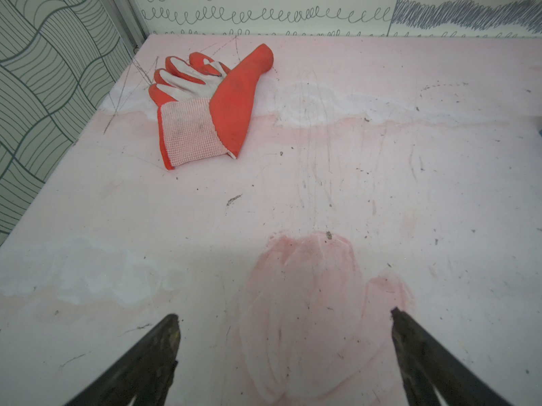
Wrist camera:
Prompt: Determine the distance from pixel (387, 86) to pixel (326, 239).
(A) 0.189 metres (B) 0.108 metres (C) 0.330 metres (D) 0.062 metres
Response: A

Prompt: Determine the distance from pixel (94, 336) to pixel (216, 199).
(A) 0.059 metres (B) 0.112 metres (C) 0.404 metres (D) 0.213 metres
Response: B

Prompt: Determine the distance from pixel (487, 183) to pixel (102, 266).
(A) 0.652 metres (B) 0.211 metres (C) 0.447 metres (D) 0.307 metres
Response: D

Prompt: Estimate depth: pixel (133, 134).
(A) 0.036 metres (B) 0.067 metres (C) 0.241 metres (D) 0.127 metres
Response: C

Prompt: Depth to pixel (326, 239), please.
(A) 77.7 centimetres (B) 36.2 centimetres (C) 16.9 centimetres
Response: C

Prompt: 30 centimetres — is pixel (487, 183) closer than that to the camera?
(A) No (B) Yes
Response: B

